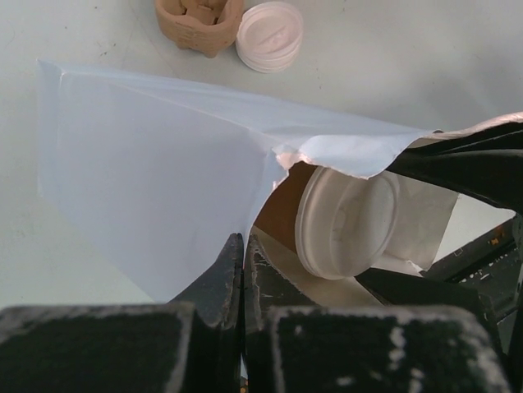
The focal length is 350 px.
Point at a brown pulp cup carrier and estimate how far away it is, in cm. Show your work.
Location: (199, 22)
Opposite edges: (160, 28), (238, 28)
Size in the image = 238 - 160 = 78 px
True size ≈ 9.9 cm
Depth = focal length * true size / size in the image = 350 * 9.9 / 78 = 44.4 cm
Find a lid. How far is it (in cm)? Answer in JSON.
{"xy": [349, 213], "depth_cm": 21.9}
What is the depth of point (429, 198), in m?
0.268
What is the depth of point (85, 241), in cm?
41.1
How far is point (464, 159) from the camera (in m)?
0.151
